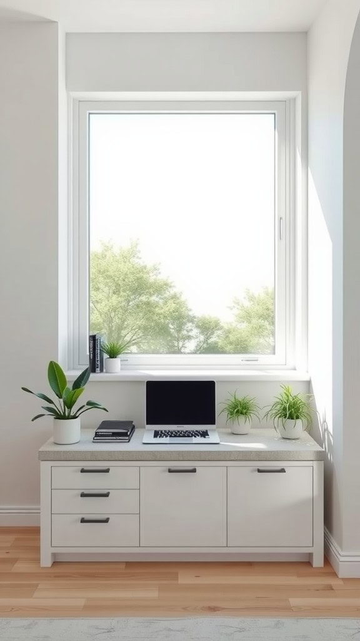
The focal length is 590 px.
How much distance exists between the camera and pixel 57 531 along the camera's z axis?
9.23 ft

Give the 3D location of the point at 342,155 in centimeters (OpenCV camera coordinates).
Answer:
(73, -74, 267)

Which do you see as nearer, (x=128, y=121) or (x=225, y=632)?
(x=225, y=632)

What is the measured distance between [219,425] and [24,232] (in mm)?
1530

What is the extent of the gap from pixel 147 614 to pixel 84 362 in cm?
153

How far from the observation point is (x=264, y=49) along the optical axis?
3354 millimetres

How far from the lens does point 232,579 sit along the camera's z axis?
2688mm

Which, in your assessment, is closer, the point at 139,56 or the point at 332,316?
the point at 332,316

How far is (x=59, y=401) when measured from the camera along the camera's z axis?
304 cm

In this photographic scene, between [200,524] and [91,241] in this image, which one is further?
[91,241]

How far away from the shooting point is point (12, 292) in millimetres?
3289

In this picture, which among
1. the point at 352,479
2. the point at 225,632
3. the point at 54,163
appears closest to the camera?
the point at 225,632

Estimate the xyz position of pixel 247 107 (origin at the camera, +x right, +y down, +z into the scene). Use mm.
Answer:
(397, -1245, 3473)

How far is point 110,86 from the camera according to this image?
3.36 metres

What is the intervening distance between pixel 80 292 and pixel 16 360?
0.55 m

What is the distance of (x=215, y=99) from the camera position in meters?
3.45

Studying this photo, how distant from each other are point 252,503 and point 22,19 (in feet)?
9.16

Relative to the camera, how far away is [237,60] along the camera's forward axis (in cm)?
335

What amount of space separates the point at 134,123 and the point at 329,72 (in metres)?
1.18

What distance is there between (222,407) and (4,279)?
141cm

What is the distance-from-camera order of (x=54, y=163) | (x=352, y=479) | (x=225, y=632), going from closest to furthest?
(x=225, y=632), (x=352, y=479), (x=54, y=163)

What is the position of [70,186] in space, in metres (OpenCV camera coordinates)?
(-0.65, -0.79, 3.50)

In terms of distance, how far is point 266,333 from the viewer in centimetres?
354
